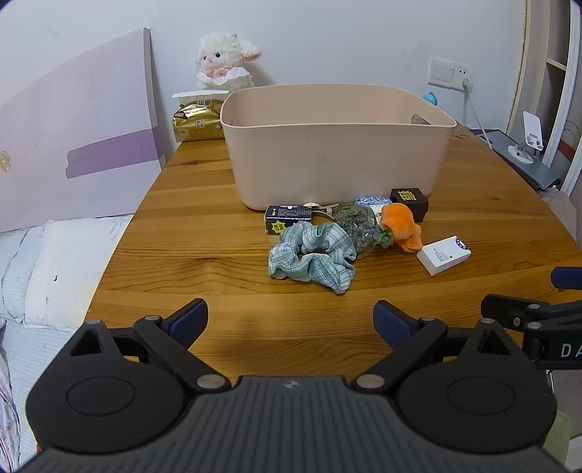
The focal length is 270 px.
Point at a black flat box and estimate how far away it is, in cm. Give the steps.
Pixel: (287, 218)
Edge pixels: (264, 220), (311, 220)
Size in the image = 311 - 264 = 47 px
True size ≈ 5.2 cm
Depth = focal length · true size / size in the image = 270 · 5.2 / 47 = 29.9 cm
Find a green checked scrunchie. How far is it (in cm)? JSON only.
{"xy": [313, 257], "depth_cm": 23.0}
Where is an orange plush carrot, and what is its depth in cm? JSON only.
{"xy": [402, 226], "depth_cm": 23.4}
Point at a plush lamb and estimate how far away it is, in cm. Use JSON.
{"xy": [224, 62], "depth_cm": 51.4}
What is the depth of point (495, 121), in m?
0.710
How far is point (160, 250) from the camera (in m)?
0.299
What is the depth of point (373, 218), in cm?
25.8
